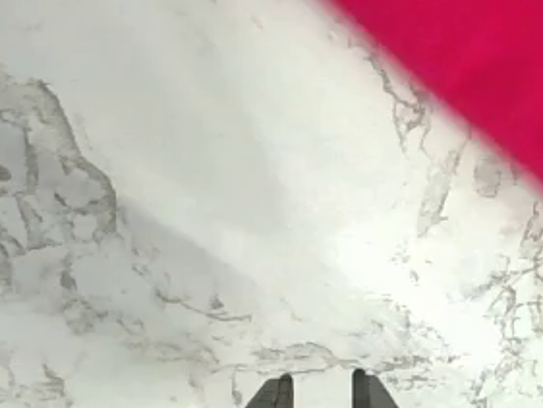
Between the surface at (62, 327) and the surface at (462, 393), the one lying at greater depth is the surface at (462, 393).
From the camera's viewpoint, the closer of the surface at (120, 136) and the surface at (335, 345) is the surface at (120, 136).
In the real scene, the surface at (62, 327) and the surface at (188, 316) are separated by 2.7 cm, point to point.
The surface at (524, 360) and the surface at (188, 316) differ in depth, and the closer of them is the surface at (188, 316).
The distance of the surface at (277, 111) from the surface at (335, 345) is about 6.8 cm.
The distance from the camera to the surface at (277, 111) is 15.1 cm.
